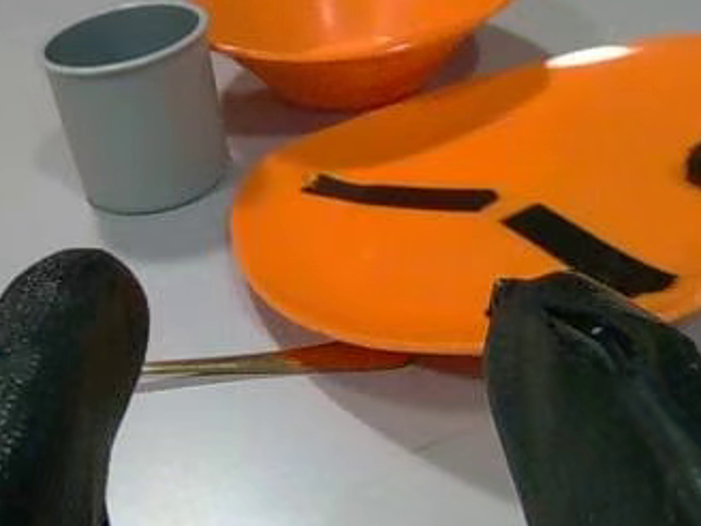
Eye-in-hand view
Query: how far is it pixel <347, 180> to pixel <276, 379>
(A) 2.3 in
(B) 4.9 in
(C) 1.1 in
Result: B
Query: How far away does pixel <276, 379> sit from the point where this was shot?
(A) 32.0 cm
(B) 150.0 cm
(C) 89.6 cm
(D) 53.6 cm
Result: A
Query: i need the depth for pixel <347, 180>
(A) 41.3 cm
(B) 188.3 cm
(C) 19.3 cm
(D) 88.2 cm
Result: A
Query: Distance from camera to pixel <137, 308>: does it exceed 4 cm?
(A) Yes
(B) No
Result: A
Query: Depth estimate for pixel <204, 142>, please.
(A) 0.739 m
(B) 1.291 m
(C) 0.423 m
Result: C
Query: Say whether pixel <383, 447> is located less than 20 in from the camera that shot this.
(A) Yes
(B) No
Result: A
